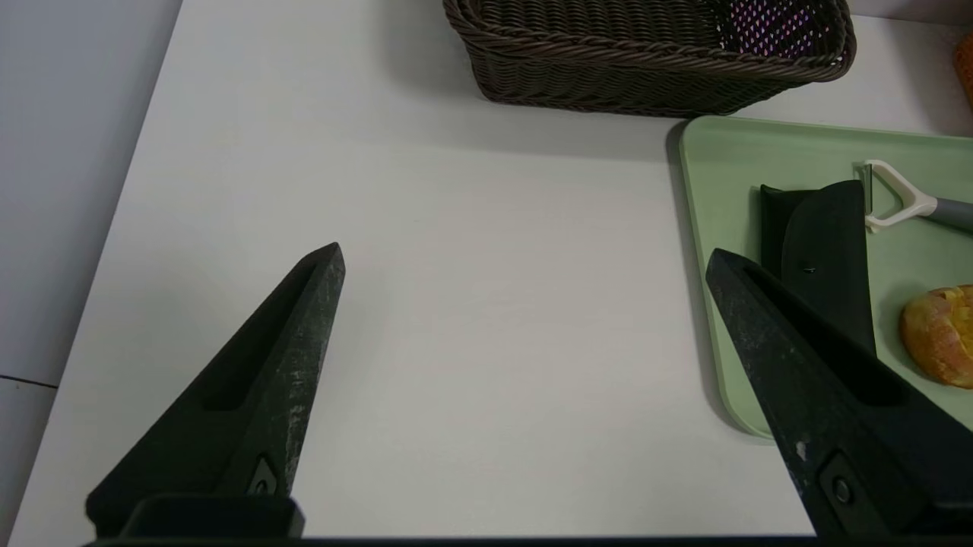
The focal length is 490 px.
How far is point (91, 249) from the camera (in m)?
0.34
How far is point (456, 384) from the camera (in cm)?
32.2
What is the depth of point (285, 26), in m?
0.42
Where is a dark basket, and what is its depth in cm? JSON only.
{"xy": [646, 61], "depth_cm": 32.0}
